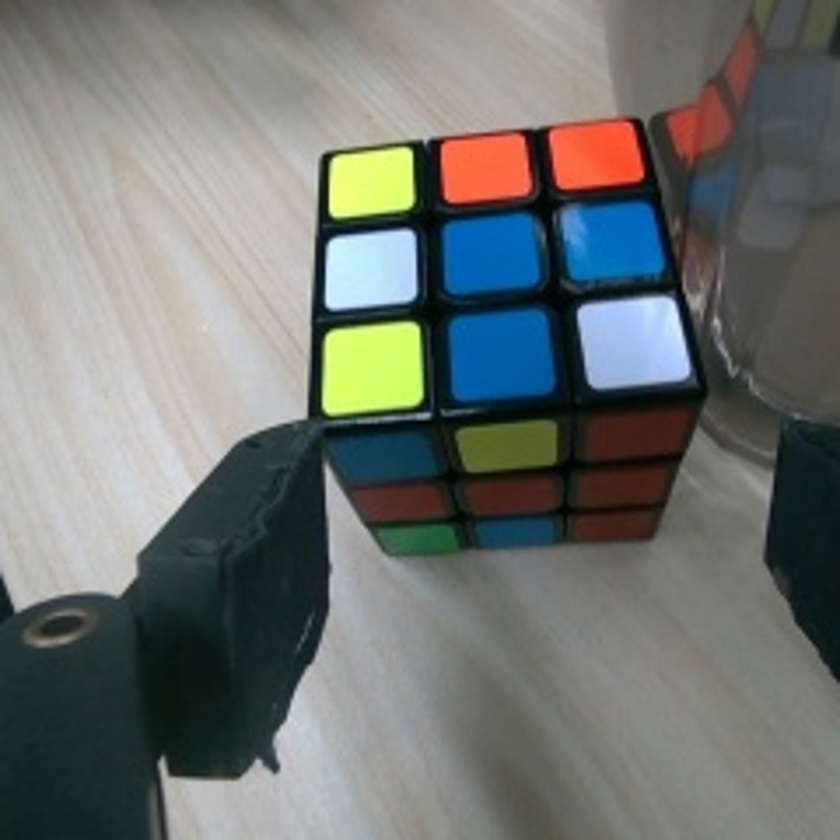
**Question:** Teleop here, how wide is the colour puzzle cube near column 505, row 393 so I can set the jaws?
**Answer:** Approx. 0.054 metres

